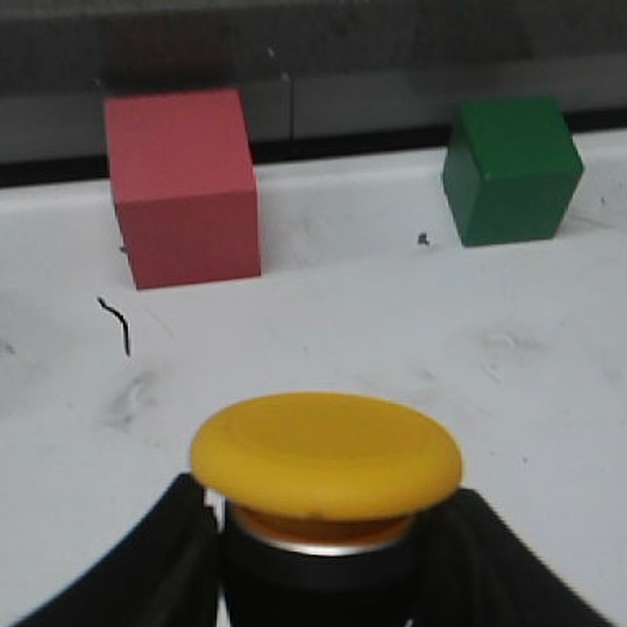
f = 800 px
Input: 30 millimetres wide hole, the pink cube at <178, 146> pass or not
A. No
B. Yes
Output: A. No
Input: If you measured the pink cube at <178, 146> with a tape, what would you get along its longest side?
A. 83 millimetres
B. 218 millimetres
C. 134 millimetres
Output: A. 83 millimetres
Input: In this picture, how far from the camera is the pink cube at <178, 146>?
A. 342 millimetres
B. 732 millimetres
C. 74 millimetres
D. 159 millimetres
Output: A. 342 millimetres
